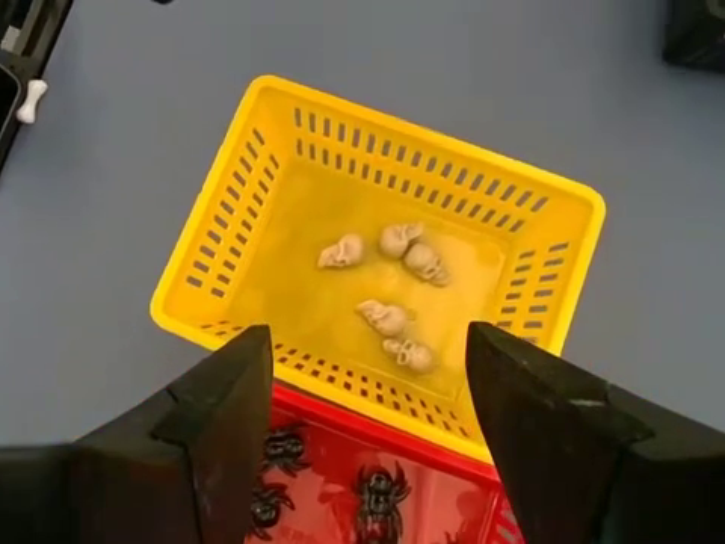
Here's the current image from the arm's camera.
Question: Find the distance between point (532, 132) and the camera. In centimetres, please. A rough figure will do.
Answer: About 27 cm.

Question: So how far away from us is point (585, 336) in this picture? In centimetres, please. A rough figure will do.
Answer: About 25 cm.

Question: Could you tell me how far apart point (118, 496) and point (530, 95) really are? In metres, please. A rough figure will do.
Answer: About 0.28 m.

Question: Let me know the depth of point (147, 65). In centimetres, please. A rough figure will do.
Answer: About 27 cm.

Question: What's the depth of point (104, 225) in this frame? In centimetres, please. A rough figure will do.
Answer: About 25 cm.

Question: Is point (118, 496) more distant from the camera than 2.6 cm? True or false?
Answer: True.

